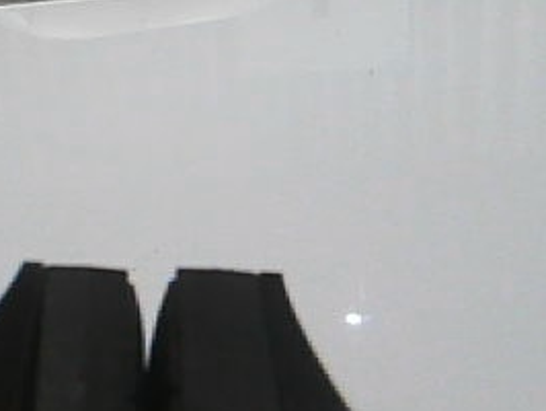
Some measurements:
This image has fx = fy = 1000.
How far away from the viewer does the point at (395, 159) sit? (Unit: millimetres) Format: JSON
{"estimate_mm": 567}
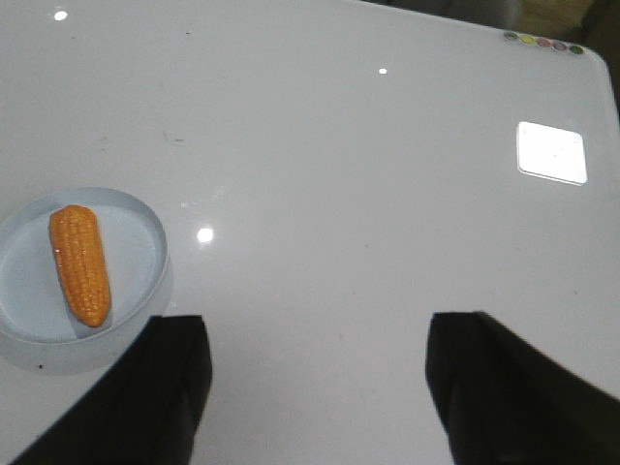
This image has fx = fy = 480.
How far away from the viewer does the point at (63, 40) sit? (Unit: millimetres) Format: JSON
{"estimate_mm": 701}
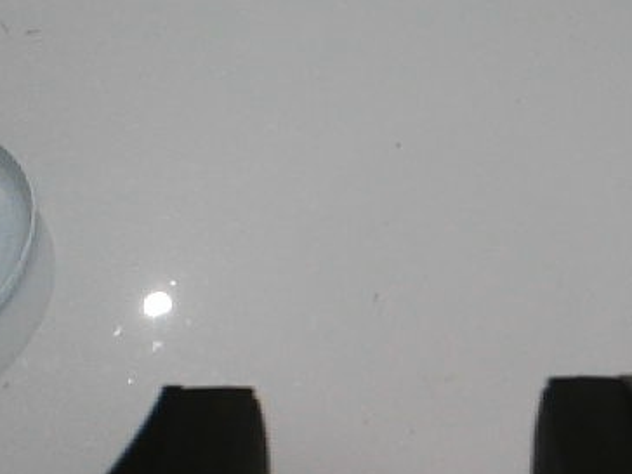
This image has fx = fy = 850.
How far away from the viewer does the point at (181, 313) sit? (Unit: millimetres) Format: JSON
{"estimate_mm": 486}
